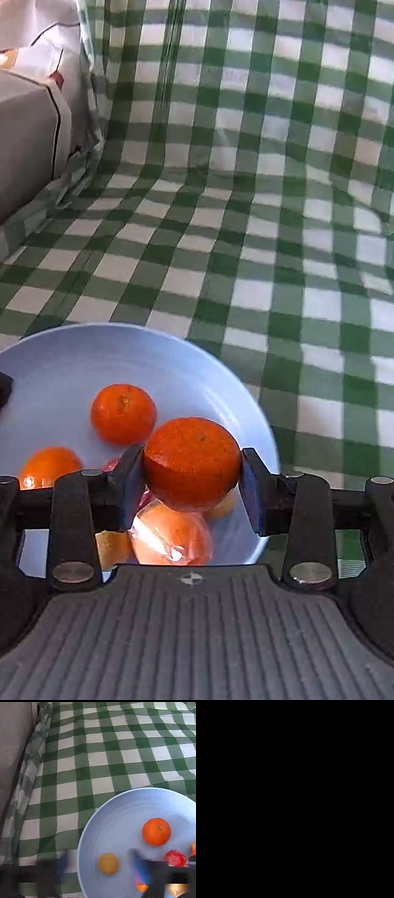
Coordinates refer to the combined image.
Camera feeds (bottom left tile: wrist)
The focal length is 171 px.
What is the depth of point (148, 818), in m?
0.232
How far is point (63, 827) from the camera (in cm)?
23.9
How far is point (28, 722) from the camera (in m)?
0.282
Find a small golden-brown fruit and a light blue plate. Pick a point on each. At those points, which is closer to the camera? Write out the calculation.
Small golden-brown fruit: at (108, 863), depth ≈ 19.5 cm
Light blue plate: at (120, 815), depth ≈ 22.9 cm
Comparison: 19.5 < 22.9
Answer: small golden-brown fruit
